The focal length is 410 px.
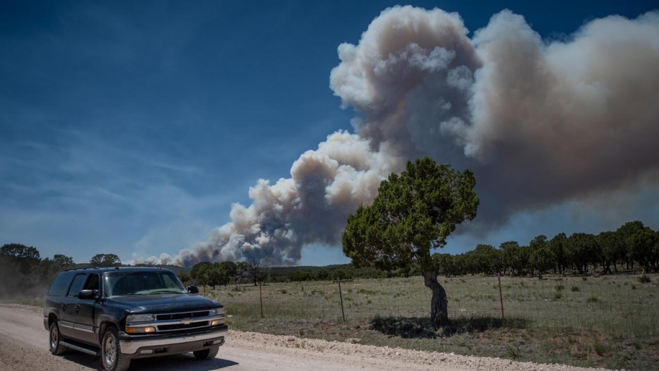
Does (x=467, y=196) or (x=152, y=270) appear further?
(x=467, y=196)

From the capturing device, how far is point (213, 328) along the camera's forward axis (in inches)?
334

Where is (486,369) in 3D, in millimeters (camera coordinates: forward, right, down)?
(9188, 3499, 4086)

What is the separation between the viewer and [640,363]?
32.9ft

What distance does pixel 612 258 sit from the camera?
3036 inches

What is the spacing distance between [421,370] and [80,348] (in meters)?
7.59

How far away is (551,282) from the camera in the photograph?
5175cm

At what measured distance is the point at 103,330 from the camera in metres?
8.41

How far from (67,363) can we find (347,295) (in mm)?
31583

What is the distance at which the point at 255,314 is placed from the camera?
73.8 ft

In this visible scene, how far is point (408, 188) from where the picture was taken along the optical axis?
1752 centimetres

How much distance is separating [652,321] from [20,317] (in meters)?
29.0

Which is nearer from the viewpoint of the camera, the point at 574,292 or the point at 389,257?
the point at 389,257

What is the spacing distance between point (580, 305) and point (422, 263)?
1331 centimetres

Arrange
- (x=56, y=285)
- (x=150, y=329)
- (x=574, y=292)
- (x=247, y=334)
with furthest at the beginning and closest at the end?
1. (x=574, y=292)
2. (x=247, y=334)
3. (x=56, y=285)
4. (x=150, y=329)

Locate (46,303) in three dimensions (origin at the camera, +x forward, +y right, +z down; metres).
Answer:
(11.51, -7.90, 3.29)

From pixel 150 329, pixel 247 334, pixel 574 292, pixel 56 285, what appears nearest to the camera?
pixel 150 329

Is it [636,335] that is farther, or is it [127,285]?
[636,335]

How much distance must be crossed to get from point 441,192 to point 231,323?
1137 cm

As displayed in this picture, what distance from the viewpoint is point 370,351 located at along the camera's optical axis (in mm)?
11438

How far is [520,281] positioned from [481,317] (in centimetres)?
4402

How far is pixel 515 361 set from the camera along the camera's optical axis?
1024cm

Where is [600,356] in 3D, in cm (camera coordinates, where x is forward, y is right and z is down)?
(1071, 702, 443)
